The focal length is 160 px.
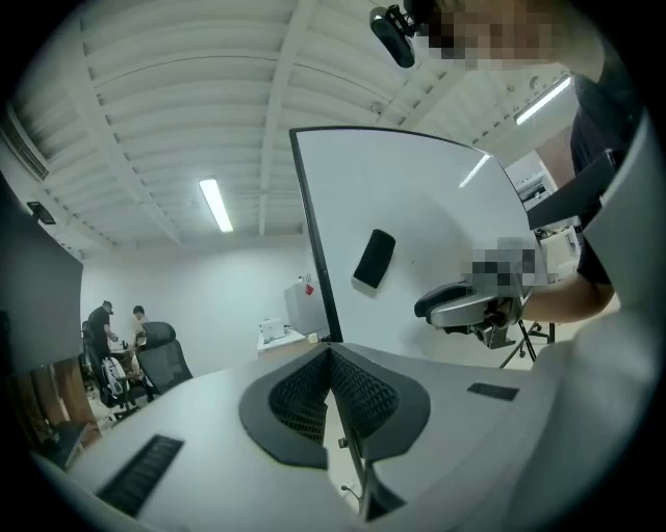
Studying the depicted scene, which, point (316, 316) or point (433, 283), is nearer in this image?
point (433, 283)

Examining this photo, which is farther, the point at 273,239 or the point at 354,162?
the point at 273,239

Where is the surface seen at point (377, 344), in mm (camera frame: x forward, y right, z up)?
(284, 95, -163)

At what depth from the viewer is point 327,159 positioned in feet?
1.251

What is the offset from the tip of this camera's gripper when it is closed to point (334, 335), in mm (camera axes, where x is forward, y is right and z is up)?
(170, 2, -84)

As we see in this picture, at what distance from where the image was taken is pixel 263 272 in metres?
3.002

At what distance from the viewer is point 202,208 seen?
2.117 metres

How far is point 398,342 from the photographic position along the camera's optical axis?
0.288 metres

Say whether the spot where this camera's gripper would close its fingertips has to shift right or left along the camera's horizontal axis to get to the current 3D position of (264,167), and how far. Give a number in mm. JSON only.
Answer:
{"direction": "left", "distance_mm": 764}

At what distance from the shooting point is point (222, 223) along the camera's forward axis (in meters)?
2.027

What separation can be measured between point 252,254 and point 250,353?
6.382 feet

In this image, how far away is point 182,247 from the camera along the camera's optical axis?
2.510 metres

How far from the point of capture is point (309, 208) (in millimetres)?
340

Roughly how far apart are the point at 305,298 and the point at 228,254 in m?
1.819

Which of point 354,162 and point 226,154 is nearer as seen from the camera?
point 354,162

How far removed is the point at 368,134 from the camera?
0.430 m

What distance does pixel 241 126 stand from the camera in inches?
45.80

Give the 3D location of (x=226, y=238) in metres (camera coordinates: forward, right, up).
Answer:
(2.909, -2.135, 0.499)

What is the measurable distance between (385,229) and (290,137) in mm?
395

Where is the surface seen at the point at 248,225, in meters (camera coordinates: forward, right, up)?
(3.004, -1.678, 0.757)

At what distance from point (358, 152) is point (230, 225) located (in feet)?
7.827

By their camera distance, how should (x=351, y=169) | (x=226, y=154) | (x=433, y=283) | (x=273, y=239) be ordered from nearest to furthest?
1. (x=433, y=283)
2. (x=351, y=169)
3. (x=226, y=154)
4. (x=273, y=239)

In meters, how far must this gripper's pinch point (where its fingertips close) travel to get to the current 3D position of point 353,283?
0.202

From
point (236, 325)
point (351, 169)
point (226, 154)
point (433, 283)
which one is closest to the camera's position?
point (433, 283)

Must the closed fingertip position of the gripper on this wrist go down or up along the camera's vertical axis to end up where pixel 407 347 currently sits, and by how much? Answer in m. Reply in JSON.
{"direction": "down", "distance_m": 0.126}

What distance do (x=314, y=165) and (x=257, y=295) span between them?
2952mm

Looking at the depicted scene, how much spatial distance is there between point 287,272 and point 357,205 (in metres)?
2.994
